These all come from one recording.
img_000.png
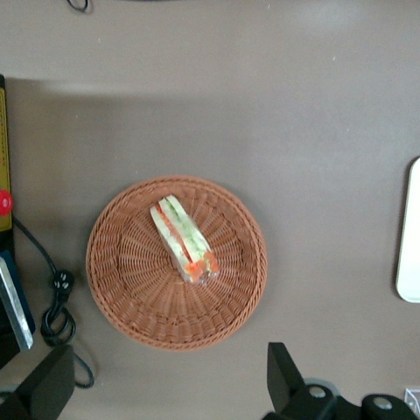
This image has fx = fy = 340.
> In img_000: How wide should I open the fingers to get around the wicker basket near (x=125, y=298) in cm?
29.7 cm.
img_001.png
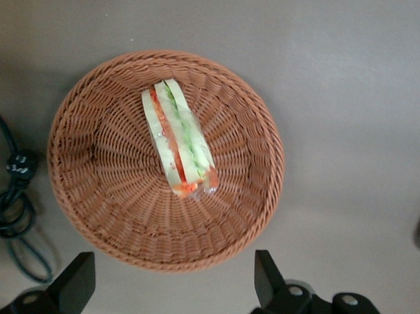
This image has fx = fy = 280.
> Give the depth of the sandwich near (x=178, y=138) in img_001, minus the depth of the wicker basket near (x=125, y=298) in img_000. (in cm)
-28.8 cm.
